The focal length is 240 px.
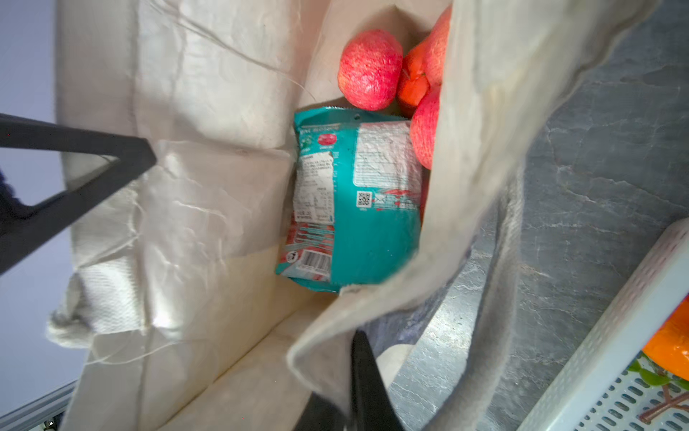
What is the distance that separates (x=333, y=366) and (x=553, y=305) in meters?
0.283

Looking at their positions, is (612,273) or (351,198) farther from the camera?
(612,273)

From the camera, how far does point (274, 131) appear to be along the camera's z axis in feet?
0.667

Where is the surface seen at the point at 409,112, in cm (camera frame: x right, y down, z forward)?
(5.5, -7.9, 21.3)

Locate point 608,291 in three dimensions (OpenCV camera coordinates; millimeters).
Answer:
(248, 74, 229)

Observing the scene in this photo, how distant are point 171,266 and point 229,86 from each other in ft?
0.365

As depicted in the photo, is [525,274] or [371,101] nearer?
[371,101]

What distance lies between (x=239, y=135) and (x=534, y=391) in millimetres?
379

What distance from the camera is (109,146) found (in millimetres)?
119

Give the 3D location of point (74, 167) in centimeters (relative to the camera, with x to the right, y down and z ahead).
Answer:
(-12.9, -1.8, 11.5)

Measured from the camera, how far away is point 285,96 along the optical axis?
0.199 m

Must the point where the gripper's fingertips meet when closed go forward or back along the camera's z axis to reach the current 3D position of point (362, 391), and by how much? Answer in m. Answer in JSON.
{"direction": "back", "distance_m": 0.030}

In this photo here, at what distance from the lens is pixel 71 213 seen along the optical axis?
115 millimetres

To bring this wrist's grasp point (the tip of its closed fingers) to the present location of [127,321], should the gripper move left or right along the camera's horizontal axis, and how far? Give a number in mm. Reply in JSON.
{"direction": "left", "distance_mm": 122}

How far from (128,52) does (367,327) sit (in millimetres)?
160

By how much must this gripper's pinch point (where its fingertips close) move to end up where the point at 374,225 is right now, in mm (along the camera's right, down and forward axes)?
(23, -38, 97)

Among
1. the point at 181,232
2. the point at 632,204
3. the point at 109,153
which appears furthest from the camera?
the point at 632,204

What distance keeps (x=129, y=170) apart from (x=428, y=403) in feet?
1.283

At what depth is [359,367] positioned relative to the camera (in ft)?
0.240

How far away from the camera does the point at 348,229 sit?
19.9 centimetres

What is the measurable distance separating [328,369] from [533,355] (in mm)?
299

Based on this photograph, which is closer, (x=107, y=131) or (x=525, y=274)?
(x=107, y=131)

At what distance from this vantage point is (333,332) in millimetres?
84

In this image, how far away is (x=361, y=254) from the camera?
0.633ft

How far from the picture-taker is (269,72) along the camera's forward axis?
6.87 inches

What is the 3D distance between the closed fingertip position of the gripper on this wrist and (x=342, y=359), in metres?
0.018

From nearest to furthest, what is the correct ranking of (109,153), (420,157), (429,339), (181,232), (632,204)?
(109,153), (181,232), (420,157), (632,204), (429,339)
